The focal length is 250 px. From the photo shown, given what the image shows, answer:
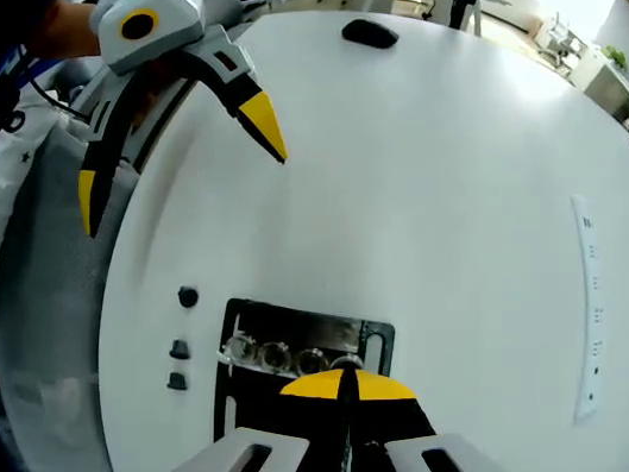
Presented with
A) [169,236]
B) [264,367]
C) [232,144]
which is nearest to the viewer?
[264,367]

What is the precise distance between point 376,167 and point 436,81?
7.78 inches

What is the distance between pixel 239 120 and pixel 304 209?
0.100 metres

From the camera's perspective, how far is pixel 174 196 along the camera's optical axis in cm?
24.6

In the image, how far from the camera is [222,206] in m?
0.233

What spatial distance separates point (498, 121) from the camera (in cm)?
24.8

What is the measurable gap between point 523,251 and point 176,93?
2.003 metres

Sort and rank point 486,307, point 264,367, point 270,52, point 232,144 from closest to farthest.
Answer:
1. point 264,367
2. point 486,307
3. point 232,144
4. point 270,52

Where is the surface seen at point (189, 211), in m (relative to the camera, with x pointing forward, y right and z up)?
(0.236, -0.129, 0.027)

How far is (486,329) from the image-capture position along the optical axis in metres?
0.168

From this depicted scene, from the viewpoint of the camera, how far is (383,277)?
19.5cm

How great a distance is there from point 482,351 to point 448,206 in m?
0.137

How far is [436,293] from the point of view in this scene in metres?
0.186

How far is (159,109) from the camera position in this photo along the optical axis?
1.392 m

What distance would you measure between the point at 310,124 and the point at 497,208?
0.714 ft

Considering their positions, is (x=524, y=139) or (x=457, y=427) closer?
(x=457, y=427)

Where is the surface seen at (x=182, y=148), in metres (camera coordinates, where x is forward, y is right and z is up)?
(0.272, -0.167, 0.111)

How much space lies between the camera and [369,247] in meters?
0.205

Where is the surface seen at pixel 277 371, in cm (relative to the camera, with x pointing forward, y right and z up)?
(13.2, -2.3, -7.9)

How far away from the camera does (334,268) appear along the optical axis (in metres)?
0.202

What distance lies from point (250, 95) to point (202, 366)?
212 mm

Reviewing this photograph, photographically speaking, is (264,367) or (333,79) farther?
(333,79)
